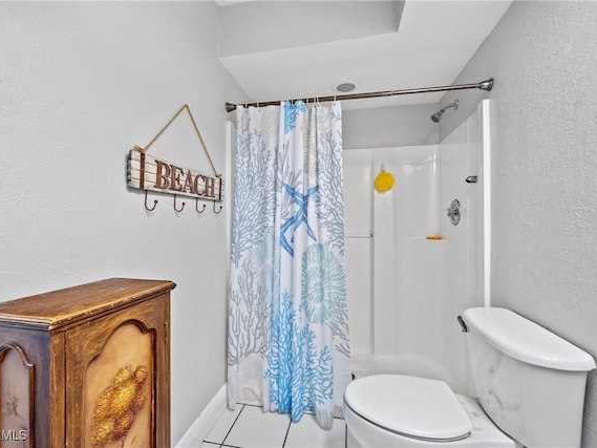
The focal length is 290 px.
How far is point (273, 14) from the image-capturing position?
1.64 meters

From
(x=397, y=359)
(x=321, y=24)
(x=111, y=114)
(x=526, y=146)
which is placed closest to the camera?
(x=111, y=114)

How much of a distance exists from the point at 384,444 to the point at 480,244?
1.03 m

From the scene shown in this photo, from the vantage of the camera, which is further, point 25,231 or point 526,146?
point 526,146

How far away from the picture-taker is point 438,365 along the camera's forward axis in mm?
2071

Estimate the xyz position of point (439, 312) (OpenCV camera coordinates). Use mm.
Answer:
(998, 627, 2093)

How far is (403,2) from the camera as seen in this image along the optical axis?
133cm

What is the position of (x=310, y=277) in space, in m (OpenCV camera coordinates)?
(0.06, 0.31, 1.67)

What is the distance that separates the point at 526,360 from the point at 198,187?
1428 mm

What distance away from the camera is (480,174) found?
1516 mm

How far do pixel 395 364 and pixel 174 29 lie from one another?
2.52m

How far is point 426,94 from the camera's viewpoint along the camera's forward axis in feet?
7.40

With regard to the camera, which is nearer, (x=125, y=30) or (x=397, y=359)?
(x=125, y=30)

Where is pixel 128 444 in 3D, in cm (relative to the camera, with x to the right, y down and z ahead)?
(-44, 56, 73)

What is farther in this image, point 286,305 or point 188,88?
point 286,305

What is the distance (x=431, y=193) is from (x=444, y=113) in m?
0.61

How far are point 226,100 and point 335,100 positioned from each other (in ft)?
2.26

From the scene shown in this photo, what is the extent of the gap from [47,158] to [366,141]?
225 cm

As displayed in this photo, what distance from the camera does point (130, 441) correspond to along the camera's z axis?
74 centimetres

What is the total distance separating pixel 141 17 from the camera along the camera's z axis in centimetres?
109

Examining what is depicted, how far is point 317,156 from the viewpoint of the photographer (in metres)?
1.67

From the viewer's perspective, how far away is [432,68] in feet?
6.10

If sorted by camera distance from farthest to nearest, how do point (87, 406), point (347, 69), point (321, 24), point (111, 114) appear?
point (347, 69) > point (321, 24) > point (111, 114) > point (87, 406)
